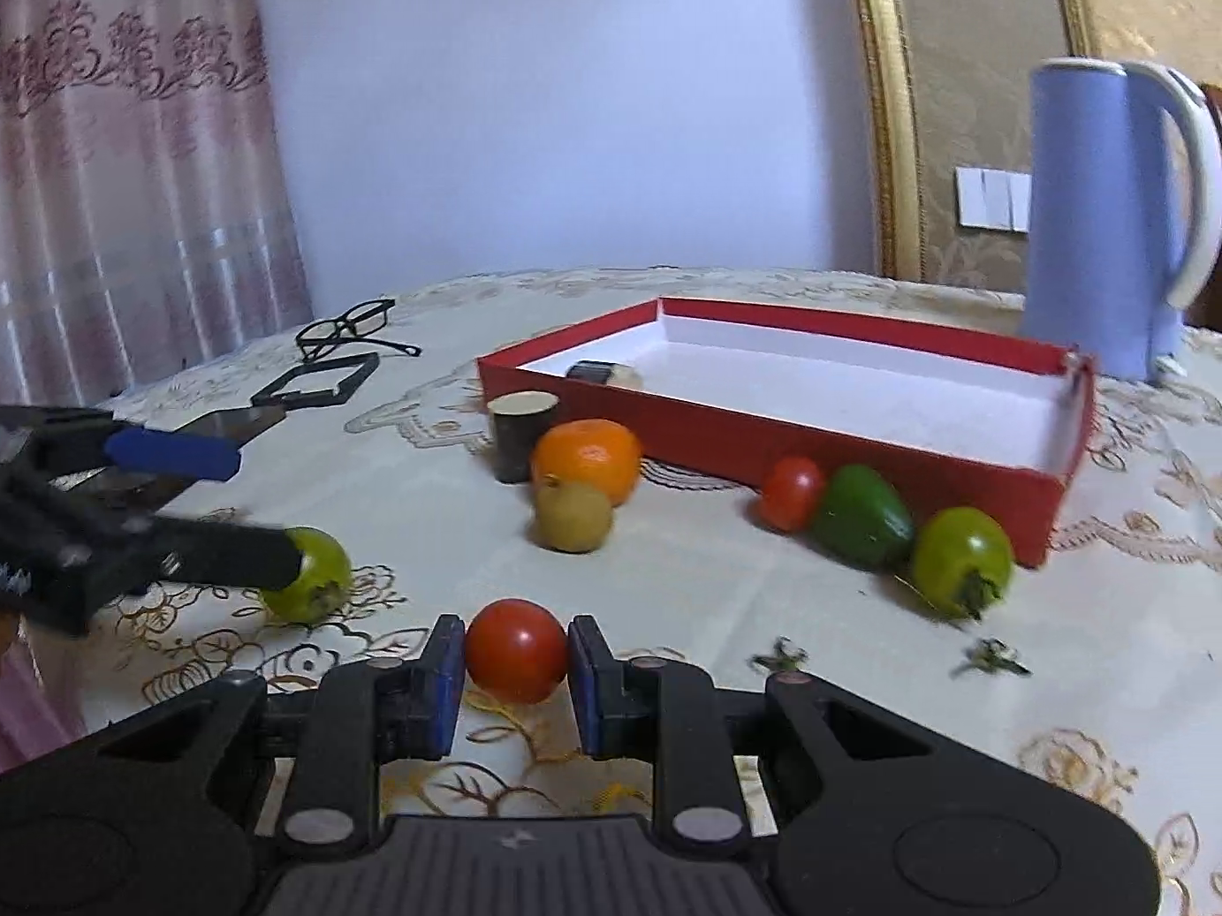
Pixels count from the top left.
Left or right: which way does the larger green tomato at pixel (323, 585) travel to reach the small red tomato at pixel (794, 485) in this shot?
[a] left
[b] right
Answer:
[b]
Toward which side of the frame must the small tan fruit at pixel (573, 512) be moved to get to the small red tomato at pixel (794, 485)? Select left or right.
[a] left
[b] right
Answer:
[b]
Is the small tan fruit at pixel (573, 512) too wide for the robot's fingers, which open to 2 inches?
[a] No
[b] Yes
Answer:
[a]
